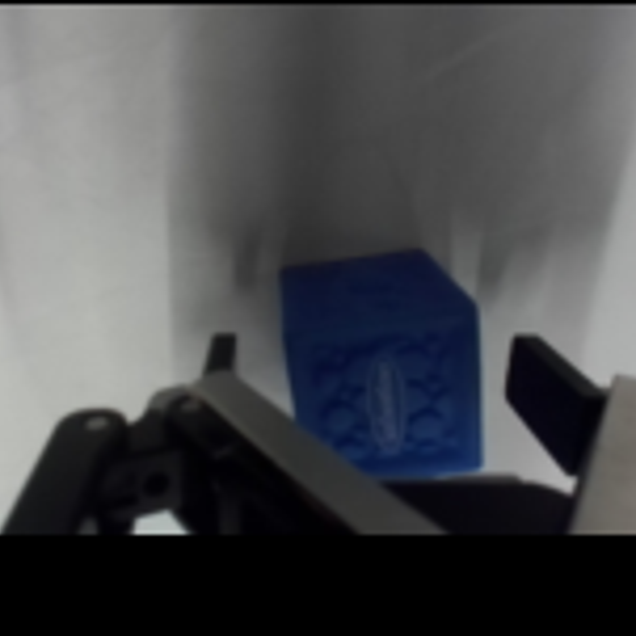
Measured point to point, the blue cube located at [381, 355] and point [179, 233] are 84 millimetres apart.
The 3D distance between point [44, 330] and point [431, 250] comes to 146 millimetres.
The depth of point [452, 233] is 181 millimetres.
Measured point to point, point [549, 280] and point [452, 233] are 40 millimetres apart.
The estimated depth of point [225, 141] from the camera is 164 millimetres.
